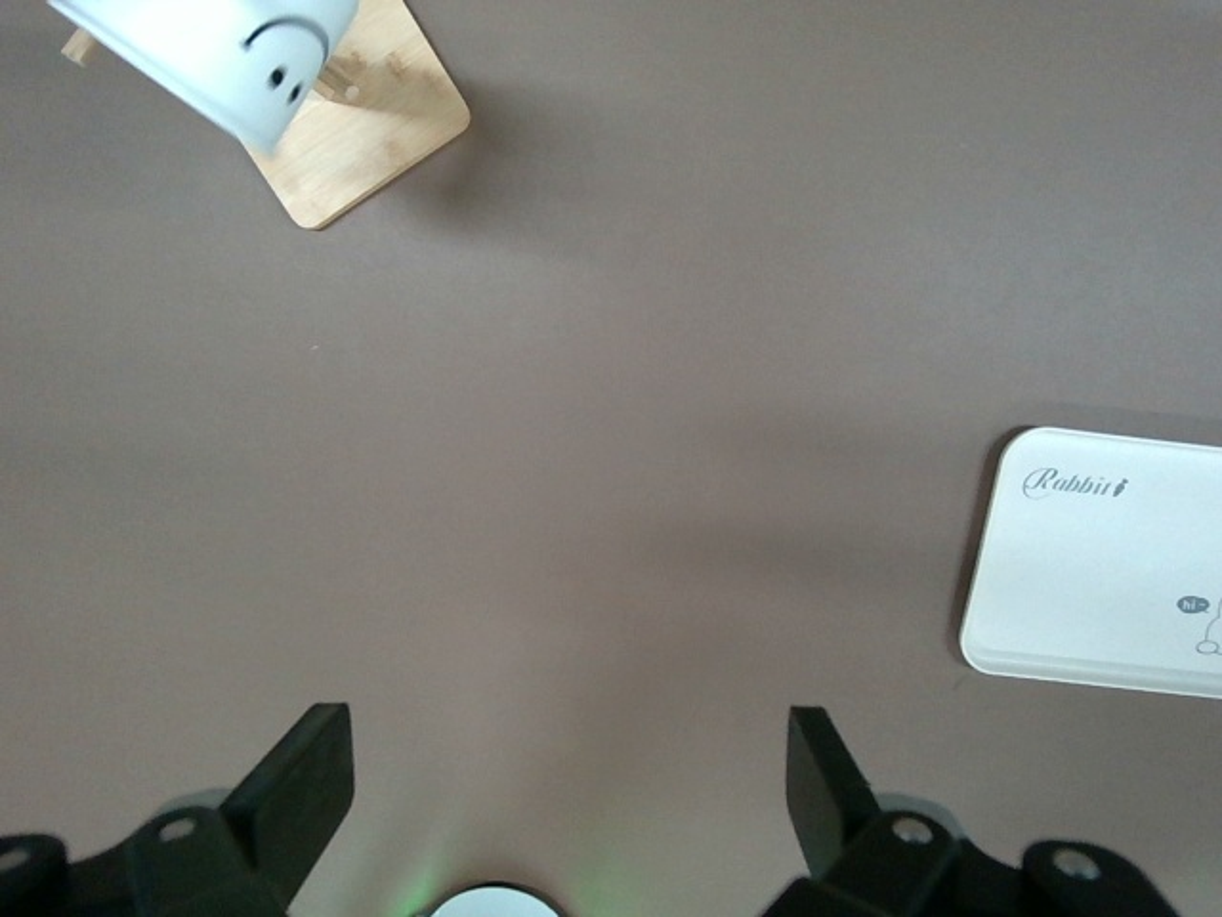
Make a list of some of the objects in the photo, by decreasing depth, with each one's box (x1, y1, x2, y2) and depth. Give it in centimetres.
- white rectangular box: [960, 428, 1222, 697], 63.2 cm
- white round object: [50, 0, 359, 151], 30.2 cm

